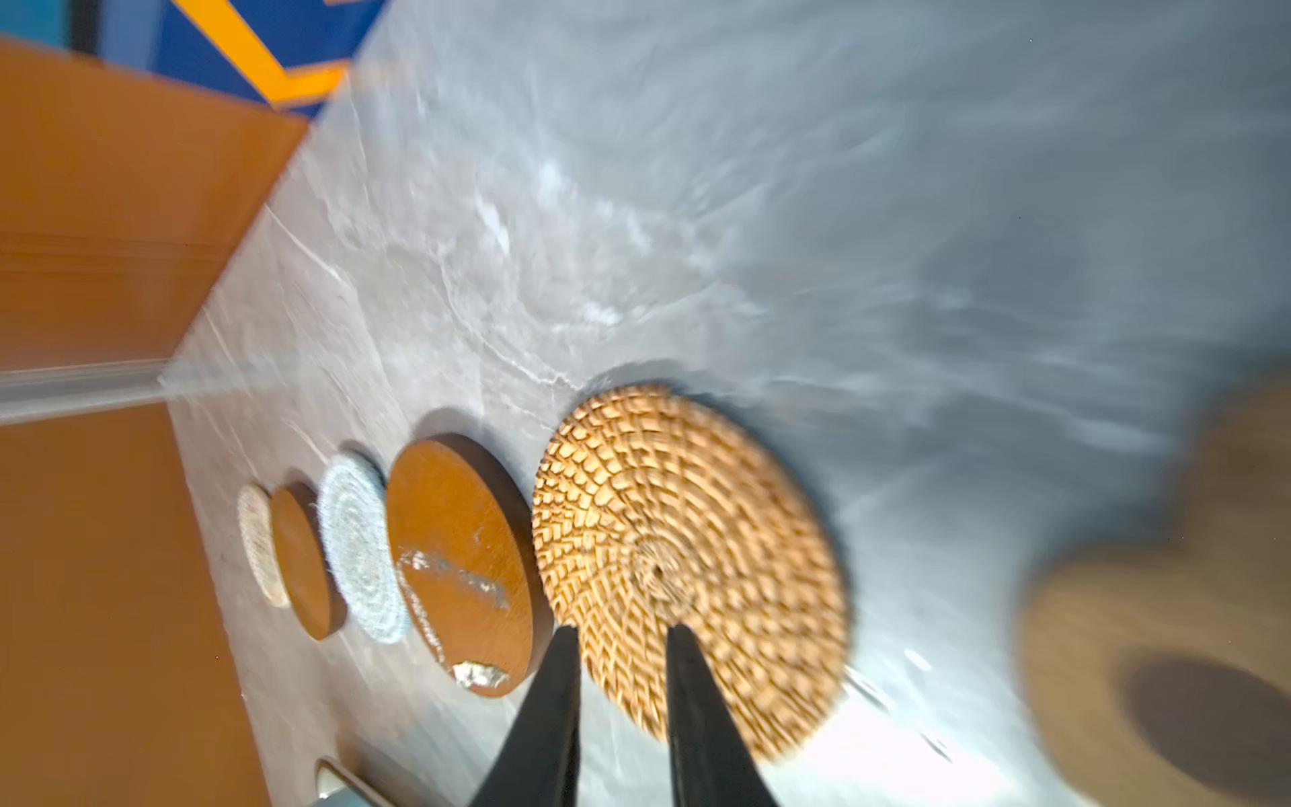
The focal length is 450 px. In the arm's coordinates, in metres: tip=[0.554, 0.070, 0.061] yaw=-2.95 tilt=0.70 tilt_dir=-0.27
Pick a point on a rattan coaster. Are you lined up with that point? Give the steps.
Rattan coaster: pixel (674, 522)
Where the gripper would land if it went straight down: (709, 566)
Error right in the picture ~ -0.012 m
Error up in the picture ~ 0.008 m
Picture right, in the arm's axes = (cos(yaw), sin(yaw)) = (cos(-2.95), sin(-2.95)) = (-0.982, -0.190)
Picture up, in the arm's axes = (-sin(yaw), cos(yaw)) = (0.190, -0.982)
Move = error right * picture right + error up * picture up = -0.012 * (-0.982, -0.190) + 0.008 * (0.190, -0.982) = (0.013, -0.006) m
Target = tip + move = (0.554, 0.070) + (0.013, -0.006) = (0.567, 0.064) m
Distance to move = sqrt(0.013**2 + (-0.006)**2) = 0.014 m
Lined up (within 0.02 m)? 0.014 < 0.02, so yes
